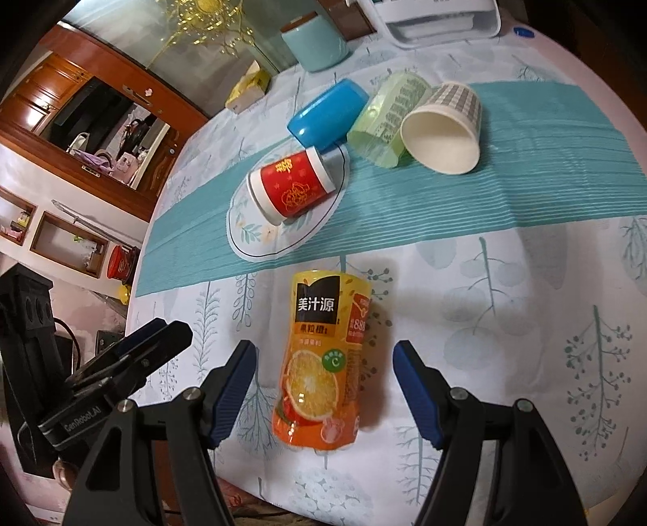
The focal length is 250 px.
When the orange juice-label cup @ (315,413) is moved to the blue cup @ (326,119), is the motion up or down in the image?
Up.

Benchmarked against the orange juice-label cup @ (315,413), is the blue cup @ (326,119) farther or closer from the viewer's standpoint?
Farther.

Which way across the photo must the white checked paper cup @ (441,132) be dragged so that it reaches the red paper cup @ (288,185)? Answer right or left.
Left.

